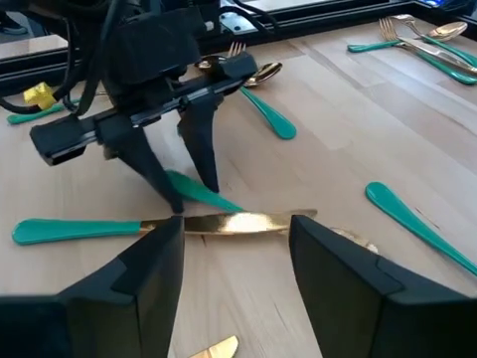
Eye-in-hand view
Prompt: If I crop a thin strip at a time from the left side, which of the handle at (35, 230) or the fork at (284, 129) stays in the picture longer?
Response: the fork

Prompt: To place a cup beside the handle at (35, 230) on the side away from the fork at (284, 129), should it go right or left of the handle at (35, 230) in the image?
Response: left

